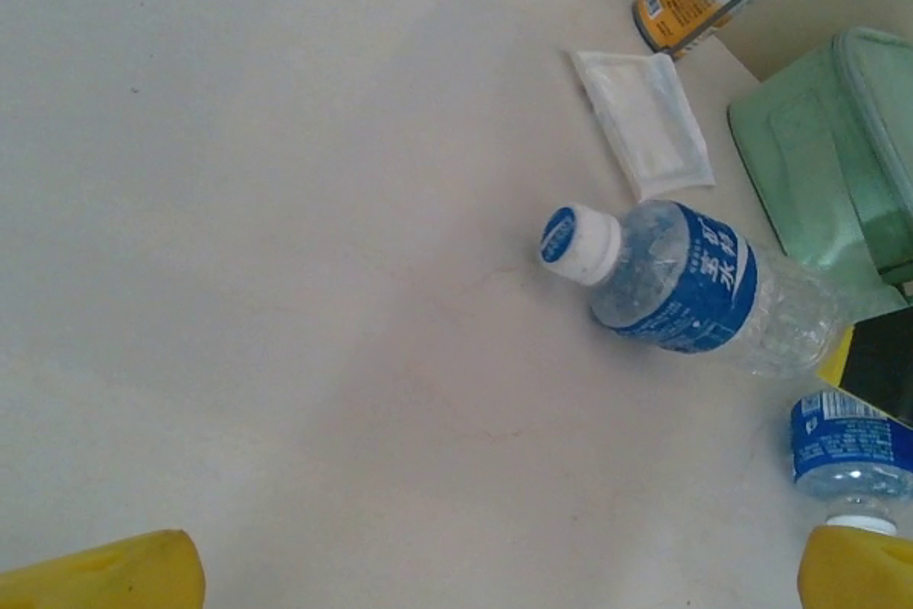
Question: Listing the blue-labelled bottle near (680, 283) and the smaller bottle near (857, 458) by position from left to right, someone accidentally reversed the order. Which ended up last, the blue-labelled bottle near (680, 283) or the smaller bottle near (857, 458)? Format: JSON
Answer: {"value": "the blue-labelled bottle"}

Question: Which edge of the blue-labelled bottle near (680, 283), right or left as the camera sees it, should a person grab to hold it at the end nearest the gripper? Format: JSON
Answer: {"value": "left"}

